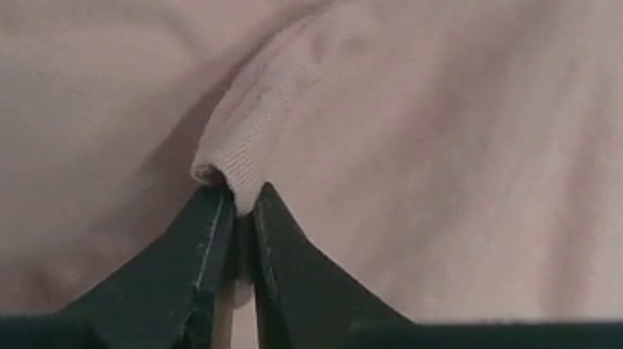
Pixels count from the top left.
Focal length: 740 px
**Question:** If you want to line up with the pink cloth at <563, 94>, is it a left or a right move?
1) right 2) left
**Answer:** 1)

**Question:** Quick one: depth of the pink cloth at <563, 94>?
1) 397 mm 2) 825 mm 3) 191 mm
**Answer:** 3)

